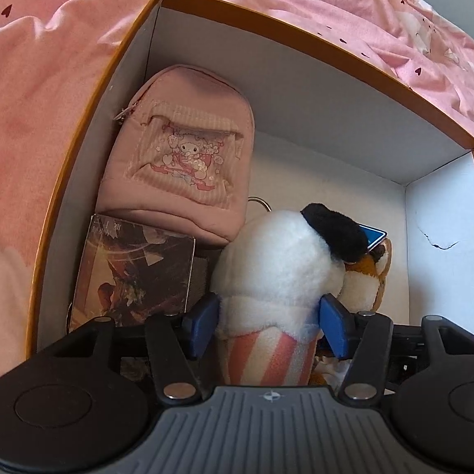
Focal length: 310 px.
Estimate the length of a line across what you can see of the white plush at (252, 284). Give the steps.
Actual size ≈ 5.5 cm
Endpoints: (215, 267), (316, 313)
Size in pixels = √((316 − 215)² + (313 − 267)²) = 111 px
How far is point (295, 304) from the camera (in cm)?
13.3
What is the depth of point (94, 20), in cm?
19.7
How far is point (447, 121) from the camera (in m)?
0.219
